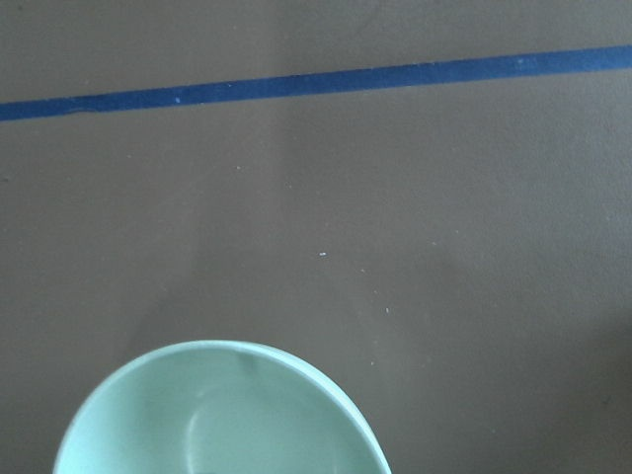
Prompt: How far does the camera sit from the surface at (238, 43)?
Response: 0.227 metres

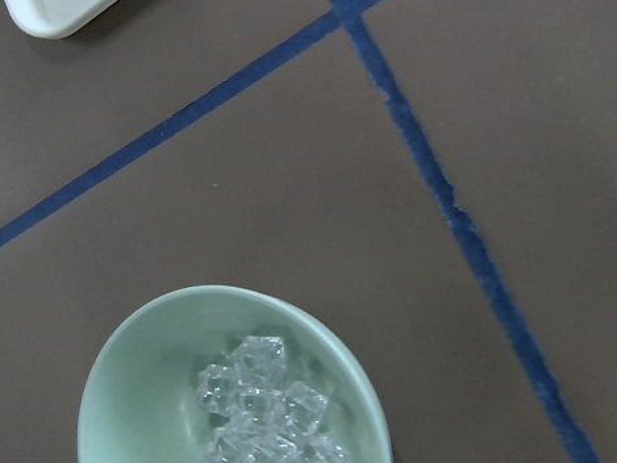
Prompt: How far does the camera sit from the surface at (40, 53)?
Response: 0.345 metres

